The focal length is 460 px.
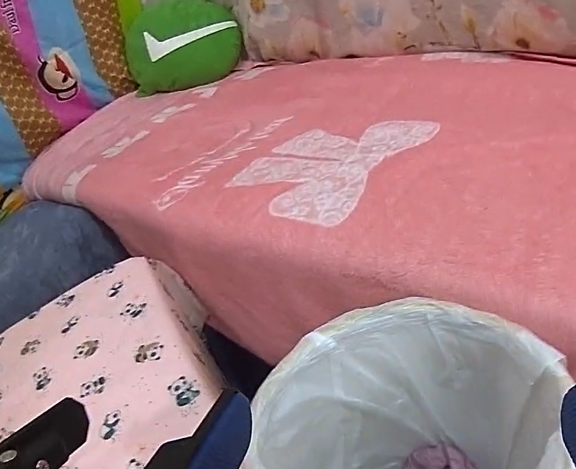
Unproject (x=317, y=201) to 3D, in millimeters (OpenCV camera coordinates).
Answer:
(33, -37, 516)

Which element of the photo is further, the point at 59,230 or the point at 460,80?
the point at 59,230

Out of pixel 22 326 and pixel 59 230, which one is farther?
pixel 59 230

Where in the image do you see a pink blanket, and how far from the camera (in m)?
[478, 224], 0.411 m

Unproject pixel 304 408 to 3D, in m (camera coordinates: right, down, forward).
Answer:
(0.009, 0.145, 0.367)

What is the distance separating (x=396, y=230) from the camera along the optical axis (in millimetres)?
438

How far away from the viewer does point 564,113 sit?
549 mm

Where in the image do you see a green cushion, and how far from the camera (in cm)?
[183, 43], 121.2 cm

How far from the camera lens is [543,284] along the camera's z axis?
326 millimetres

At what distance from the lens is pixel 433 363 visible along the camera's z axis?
1.305 feet

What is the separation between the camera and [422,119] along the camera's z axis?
2.096ft

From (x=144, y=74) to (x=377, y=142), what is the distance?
91.5 cm

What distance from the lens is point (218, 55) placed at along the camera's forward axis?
1.237 metres

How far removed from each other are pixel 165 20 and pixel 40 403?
1.112m

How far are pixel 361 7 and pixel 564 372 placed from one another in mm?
936

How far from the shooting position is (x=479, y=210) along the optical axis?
43.0 centimetres

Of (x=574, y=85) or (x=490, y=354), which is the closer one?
(x=490, y=354)

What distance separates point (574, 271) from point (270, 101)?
2.319 ft

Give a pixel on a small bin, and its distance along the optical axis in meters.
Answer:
(413,416), 0.436 meters

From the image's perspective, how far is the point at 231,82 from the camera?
1128mm
